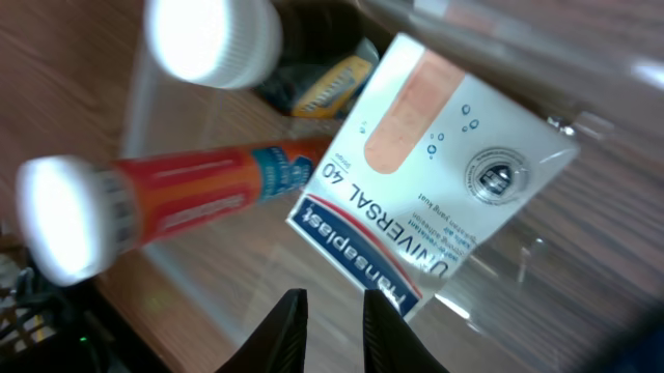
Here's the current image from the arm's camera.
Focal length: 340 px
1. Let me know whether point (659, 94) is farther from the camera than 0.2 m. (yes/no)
No
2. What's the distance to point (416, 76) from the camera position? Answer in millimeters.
130 mm from the camera.
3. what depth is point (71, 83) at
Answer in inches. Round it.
It's 12 in away.
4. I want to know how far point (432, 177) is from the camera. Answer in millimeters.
Roughly 135 mm from the viewpoint.
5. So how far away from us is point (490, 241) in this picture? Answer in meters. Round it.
Roughly 0.17 m.
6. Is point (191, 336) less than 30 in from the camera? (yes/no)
Yes
